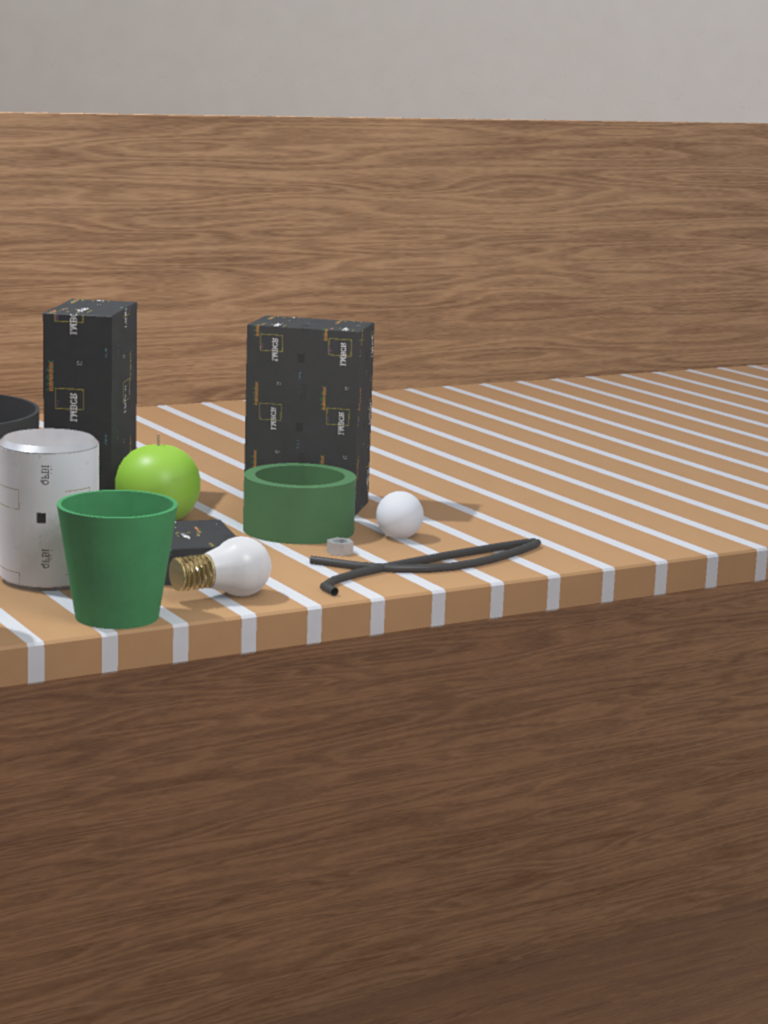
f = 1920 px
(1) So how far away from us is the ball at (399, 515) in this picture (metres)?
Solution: 1.60 meters
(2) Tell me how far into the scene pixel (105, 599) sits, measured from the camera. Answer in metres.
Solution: 1.34 meters
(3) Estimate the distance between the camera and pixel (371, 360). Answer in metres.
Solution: 1.70 meters
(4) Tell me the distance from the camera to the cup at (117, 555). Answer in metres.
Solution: 1.33 meters
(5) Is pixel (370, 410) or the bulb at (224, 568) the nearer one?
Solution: the bulb at (224, 568)
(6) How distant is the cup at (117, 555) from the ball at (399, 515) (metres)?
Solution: 0.34 meters
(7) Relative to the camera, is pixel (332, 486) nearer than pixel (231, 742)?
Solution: yes
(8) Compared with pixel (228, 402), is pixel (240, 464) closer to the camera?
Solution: yes
